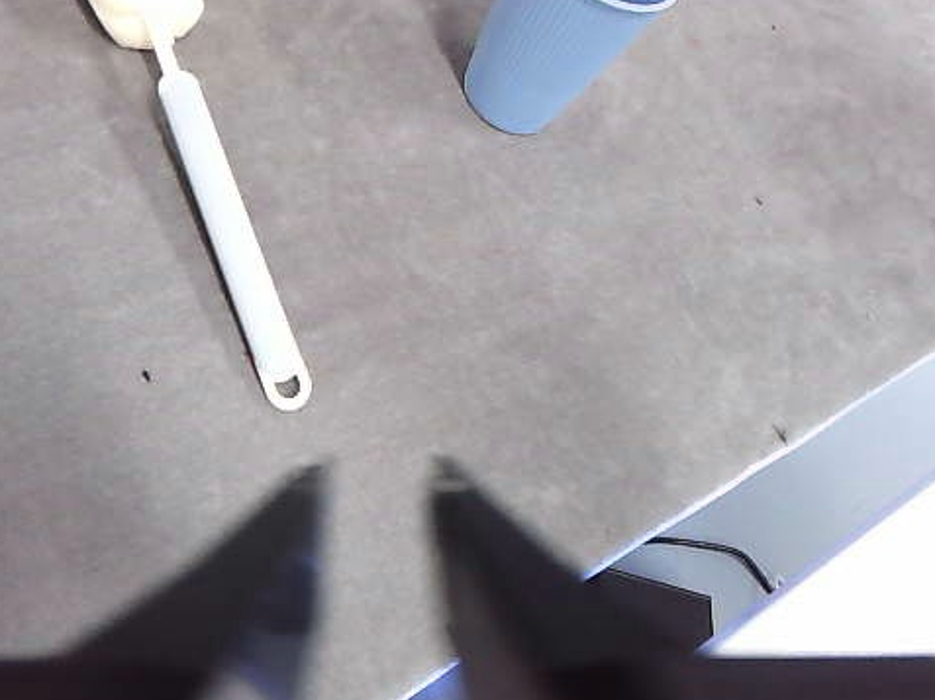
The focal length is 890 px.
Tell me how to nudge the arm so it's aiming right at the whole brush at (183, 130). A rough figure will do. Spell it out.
nine centimetres to the left, then one centimetre up
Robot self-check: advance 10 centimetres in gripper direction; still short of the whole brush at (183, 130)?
yes
